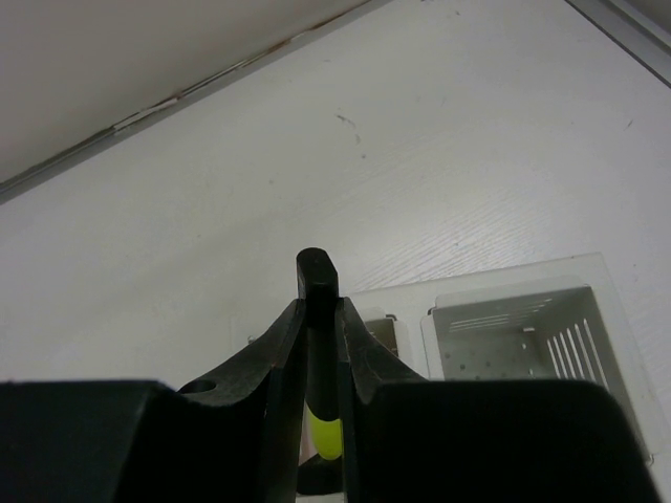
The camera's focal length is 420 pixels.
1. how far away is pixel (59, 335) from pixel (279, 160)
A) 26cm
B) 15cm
A
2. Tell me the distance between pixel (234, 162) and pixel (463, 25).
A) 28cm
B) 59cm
A
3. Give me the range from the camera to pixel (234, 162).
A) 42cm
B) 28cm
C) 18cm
A
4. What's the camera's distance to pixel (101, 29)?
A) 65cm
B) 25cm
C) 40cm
C
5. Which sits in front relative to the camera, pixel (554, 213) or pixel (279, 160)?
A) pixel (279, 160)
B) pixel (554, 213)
B
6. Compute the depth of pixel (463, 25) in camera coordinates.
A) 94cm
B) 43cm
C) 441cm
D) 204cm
B
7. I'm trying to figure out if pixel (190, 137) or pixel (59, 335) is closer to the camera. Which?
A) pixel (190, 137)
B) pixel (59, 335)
B
